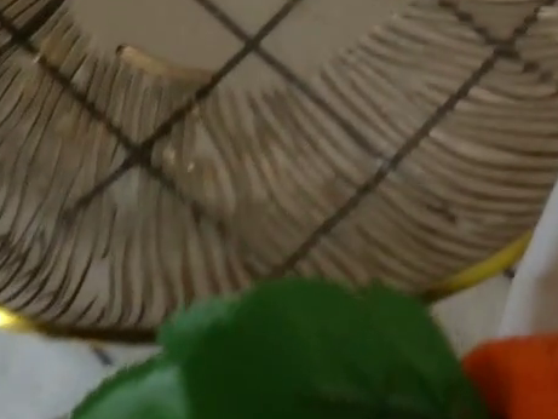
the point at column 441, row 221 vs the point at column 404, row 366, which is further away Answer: the point at column 441, row 221
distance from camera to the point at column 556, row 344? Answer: around 17.2cm
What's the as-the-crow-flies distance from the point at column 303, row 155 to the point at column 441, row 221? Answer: around 4.3cm
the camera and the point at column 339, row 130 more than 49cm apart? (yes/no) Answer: no
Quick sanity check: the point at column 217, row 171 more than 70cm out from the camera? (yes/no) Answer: no
